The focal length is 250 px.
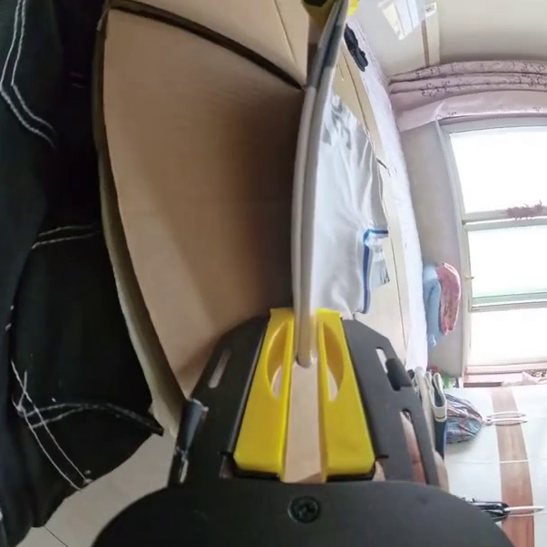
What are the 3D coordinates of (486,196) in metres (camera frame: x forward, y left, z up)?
(2.813, -3.011, 1.255)

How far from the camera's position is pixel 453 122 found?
2.785 meters

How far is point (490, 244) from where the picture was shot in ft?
9.610

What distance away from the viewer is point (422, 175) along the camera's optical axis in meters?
3.138

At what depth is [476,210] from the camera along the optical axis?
2.941 meters

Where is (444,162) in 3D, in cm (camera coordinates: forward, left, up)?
(293.7, -232.2, 165.8)

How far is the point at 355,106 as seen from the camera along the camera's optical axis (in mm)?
952

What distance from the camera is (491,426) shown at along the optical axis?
2183 mm

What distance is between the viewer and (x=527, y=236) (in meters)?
2.571

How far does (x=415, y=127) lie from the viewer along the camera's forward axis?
9.828ft

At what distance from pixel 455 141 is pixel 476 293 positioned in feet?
7.715

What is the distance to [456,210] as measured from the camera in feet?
9.743

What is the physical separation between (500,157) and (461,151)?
604mm

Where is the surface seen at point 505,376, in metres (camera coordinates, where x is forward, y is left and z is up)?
(2.751, -3.724, -1.536)
